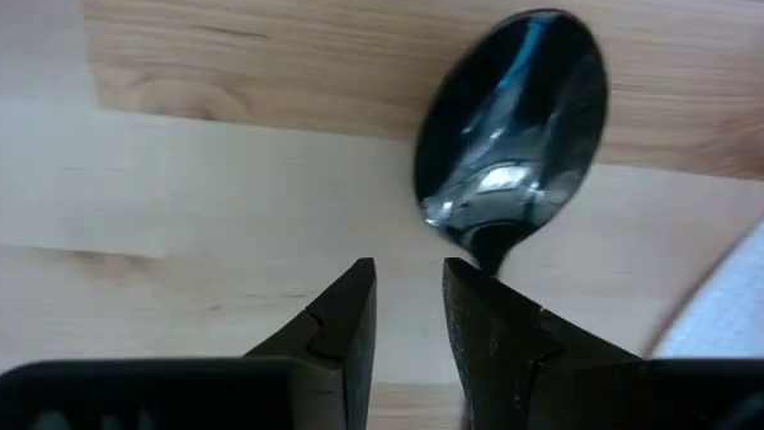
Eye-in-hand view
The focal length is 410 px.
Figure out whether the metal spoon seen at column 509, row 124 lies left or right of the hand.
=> right
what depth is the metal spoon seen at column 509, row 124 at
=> 0.096 m
